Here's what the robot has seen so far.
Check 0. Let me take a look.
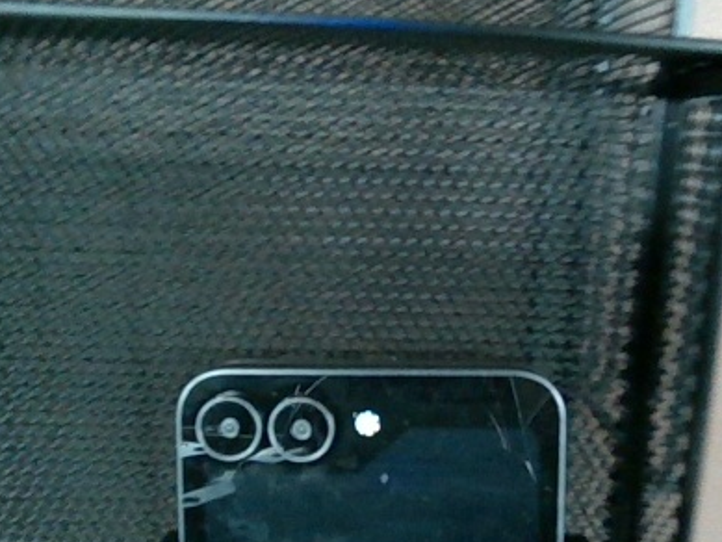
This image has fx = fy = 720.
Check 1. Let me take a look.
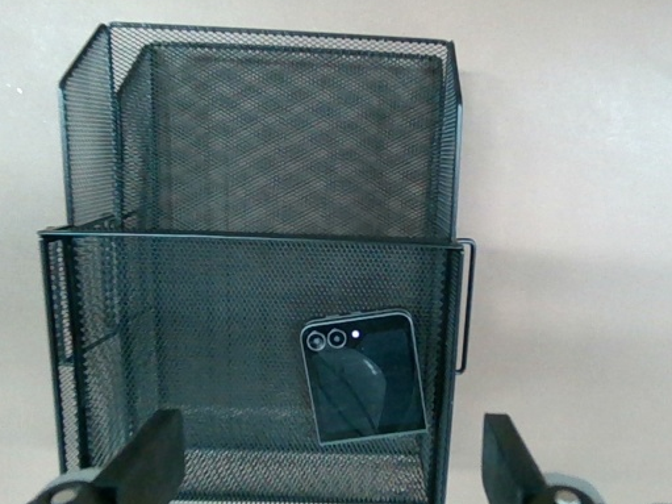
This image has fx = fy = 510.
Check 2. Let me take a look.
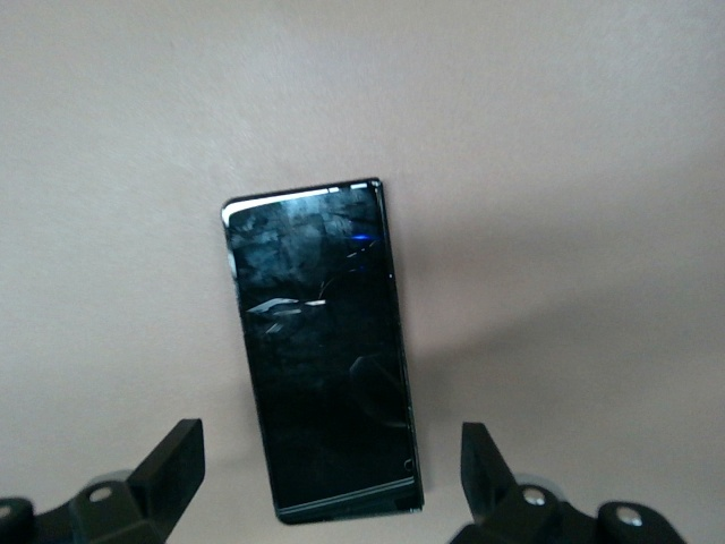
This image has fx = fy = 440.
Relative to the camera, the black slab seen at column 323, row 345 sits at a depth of 0.197 m.
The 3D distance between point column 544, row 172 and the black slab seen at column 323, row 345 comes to 0.127 m.
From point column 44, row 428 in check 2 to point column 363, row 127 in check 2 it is 0.212 m.
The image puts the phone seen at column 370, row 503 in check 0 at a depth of 0.135 m.
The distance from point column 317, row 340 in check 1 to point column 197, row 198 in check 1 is 0.172 m.
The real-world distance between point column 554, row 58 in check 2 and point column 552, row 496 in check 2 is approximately 0.178 m.
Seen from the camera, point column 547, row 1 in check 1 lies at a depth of 0.403 m.
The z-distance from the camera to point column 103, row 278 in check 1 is 0.374 m.
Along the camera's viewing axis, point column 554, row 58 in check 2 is 0.193 m out.
